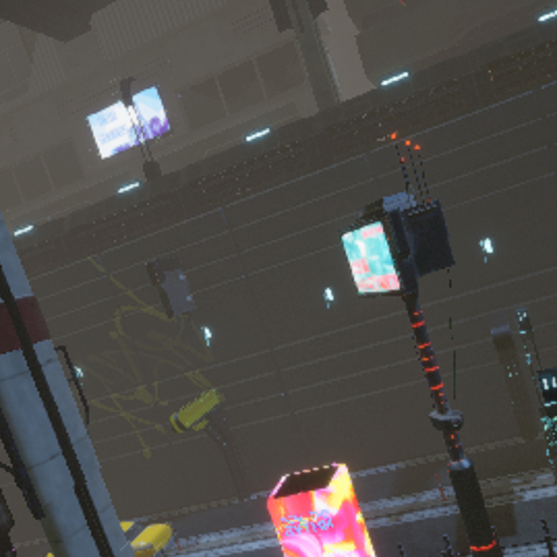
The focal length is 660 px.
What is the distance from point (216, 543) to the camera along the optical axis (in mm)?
23590

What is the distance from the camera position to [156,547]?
2155 centimetres

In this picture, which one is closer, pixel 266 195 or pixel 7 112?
pixel 266 195

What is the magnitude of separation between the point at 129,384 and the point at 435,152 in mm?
16073

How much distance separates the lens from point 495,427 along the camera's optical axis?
25109 millimetres

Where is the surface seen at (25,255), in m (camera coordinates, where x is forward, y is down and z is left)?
(30.49, -0.80, 11.37)

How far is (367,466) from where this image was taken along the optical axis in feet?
87.9

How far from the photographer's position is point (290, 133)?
2687 centimetres

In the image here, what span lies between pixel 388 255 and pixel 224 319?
52.6 ft

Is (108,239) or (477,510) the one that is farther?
(108,239)

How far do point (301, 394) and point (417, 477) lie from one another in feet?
19.2

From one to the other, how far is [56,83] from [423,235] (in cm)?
3888

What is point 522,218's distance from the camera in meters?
24.2

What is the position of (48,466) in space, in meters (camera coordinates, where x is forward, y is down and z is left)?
(14.40, 4.28, 5.14)

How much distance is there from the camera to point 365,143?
85.0ft

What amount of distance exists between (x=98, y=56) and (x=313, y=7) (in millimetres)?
20228

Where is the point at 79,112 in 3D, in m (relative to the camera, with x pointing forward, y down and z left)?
(45.09, -10.26, 12.80)

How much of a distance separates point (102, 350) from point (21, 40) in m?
26.5

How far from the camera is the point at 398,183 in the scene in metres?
25.1

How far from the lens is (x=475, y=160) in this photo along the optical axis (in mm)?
24267

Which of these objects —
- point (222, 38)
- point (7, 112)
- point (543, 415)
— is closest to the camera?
point (543, 415)

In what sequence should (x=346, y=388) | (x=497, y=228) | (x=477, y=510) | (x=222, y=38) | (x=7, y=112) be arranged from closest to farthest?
(x=477, y=510), (x=497, y=228), (x=346, y=388), (x=222, y=38), (x=7, y=112)

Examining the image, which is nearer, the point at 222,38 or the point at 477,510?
the point at 477,510
